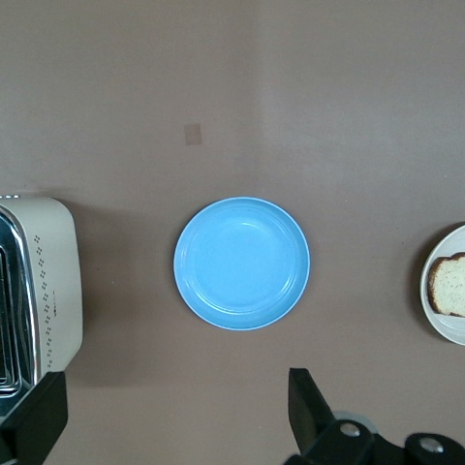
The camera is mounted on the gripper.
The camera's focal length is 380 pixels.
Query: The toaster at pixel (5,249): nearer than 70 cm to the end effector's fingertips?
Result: Yes.
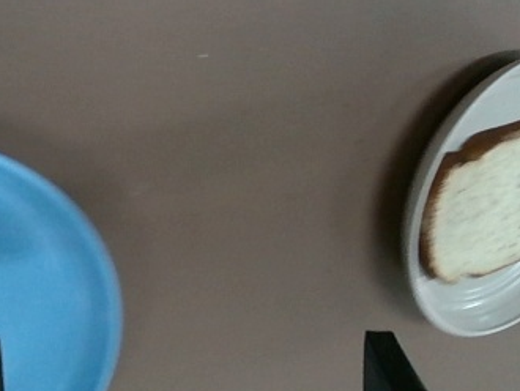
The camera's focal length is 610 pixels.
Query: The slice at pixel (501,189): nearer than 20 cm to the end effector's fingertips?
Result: No.
